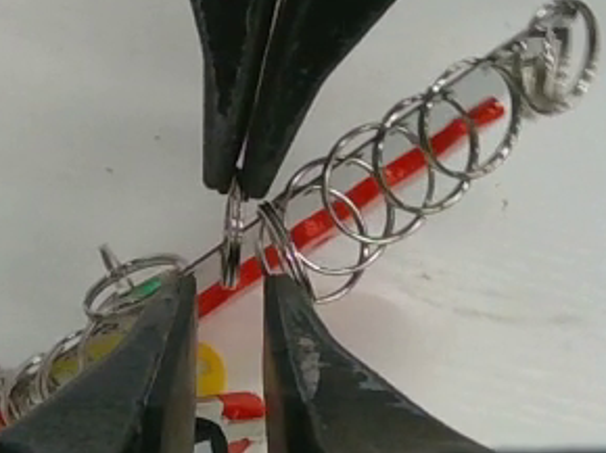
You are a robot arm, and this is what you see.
does pixel 243,3 sit further than 20 centimetres away from the lens -> no
Depth ordering question: pixel 30,107 in front of pixel 7,343 relative to the camera? -> no
Given pixel 113,441 and pixel 498,299, return the one farther from the camera. -> pixel 498,299
Estimate the true distance between pixel 113,441 and pixel 30,107. No need to be exact. Spell it out. -> twenty-two centimetres
What's the depth to pixel 331,447? No need to be exact. Spell it out. -> seven centimetres
Tell me how far into the scene pixel 157,428 sits, measured from the camera. No need to be exact. Spell it out. -> eight centimetres
If I drew a straight line from pixel 157,428 to pixel 243,3, how long would it be? No need to be exact. Spell it out. -> five centimetres
